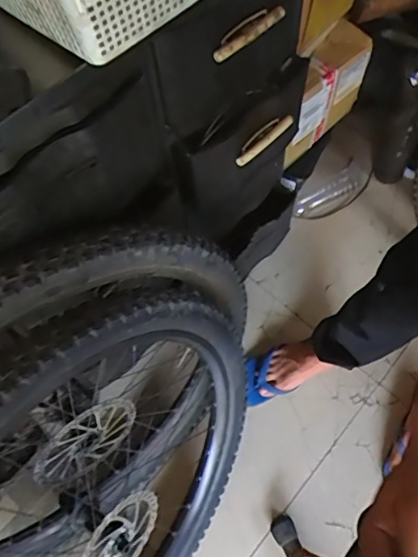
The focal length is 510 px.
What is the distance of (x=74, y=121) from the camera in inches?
22.45

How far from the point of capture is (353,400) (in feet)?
4.00

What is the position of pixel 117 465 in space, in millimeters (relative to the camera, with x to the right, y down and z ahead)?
(-186, 383, 1104)

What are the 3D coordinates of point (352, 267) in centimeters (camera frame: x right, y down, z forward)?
(38.8, -3.1, 134.2)

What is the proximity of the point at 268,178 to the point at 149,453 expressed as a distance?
65.8cm

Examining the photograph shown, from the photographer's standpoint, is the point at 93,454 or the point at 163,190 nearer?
the point at 163,190

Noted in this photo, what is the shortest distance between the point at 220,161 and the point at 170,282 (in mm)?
220

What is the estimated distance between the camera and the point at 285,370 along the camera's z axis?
1.21 m

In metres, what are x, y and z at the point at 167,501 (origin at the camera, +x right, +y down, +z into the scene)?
(-0.077, 0.425, 1.023)

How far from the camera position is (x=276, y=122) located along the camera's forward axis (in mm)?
890

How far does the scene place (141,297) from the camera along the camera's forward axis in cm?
71.0

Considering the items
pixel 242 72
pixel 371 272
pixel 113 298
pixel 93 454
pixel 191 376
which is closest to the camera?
pixel 113 298

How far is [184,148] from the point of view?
0.83 meters

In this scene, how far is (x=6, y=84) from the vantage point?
55.8 centimetres

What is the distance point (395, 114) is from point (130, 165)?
0.85 metres

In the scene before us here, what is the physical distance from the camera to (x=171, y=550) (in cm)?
105.4

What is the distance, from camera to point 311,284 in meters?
1.34

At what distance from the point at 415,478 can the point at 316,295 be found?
0.99 meters

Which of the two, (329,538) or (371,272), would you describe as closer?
(329,538)

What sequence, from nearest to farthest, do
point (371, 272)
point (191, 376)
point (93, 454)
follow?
point (93, 454)
point (191, 376)
point (371, 272)

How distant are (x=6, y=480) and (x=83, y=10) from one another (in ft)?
3.25

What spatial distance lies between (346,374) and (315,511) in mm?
305

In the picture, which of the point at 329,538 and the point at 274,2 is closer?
the point at 274,2
